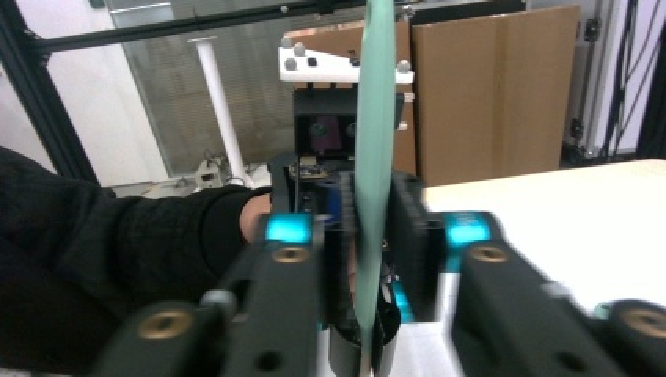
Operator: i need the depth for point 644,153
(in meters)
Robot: 1.148 m
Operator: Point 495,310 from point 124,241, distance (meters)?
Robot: 0.389 m
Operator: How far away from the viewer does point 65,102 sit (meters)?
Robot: 2.590 m
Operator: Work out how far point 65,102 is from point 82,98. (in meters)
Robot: 0.147 m
